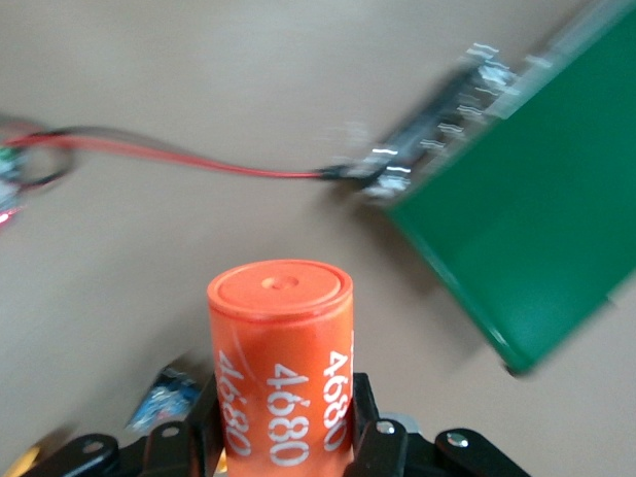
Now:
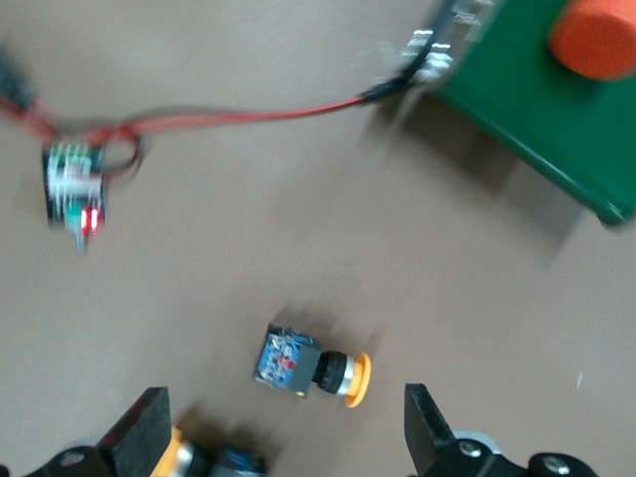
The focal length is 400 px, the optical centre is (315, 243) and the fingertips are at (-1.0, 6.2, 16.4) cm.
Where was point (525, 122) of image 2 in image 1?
[459, 258]
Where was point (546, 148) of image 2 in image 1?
[468, 282]
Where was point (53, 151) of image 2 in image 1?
out of view
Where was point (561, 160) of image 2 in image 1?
[477, 293]
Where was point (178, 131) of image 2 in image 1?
[117, 156]
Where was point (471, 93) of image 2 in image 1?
[418, 221]
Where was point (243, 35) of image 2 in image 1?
[214, 74]
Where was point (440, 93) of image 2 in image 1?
[391, 211]
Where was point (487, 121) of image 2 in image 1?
[426, 249]
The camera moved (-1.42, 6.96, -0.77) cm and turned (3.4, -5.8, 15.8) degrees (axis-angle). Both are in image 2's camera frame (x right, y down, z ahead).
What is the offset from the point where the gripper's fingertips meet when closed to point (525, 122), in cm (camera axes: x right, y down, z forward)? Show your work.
Same point in image 1: (459, 258)
Lens distortion: small
With the camera's turn undone = (459, 258) rotated by (-3.4, 5.8, -15.8) degrees = (508, 235)
Parallax in y = 235 − 122 = 113 px
Pixels from centre = 235 − 243 = -8 px
Depth = (focal length × move down − pixels from centre × move ahead) ÷ parallax = (400 × 6.96 − (-8) × (-0.77)) ÷ 113 = (2784 − 6.16) ÷ 113 = 2777.84 ÷ 113 = 24.6 cm
Right of the camera ≈ 13.1 cm
Down from the camera ≈ -7.5 cm
From the fingertips = (right, down, depth) − fingertips = (13.1, -7.5, 24.6) − (-1.0, 6.2, 16.4) = (14.1, -13.7, 8.2) cm
Would closing now pinch that exact spot? no
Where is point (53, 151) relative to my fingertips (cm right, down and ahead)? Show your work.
Same point in image 1: out of view, so can't triangulate
Estimated depth ≈ 25.7 cm
Right of the camera ≈ -17.1 cm
Down from the camera ≈ -6.0 cm
From the fingertips = (right, down, depth) − fingertips = (-17.1, -6.0, 25.7) − (-1.0, 6.2, 16.4) = (-16.1, -12.2, 9.3) cm
Would closing now pinch that exact spot? no
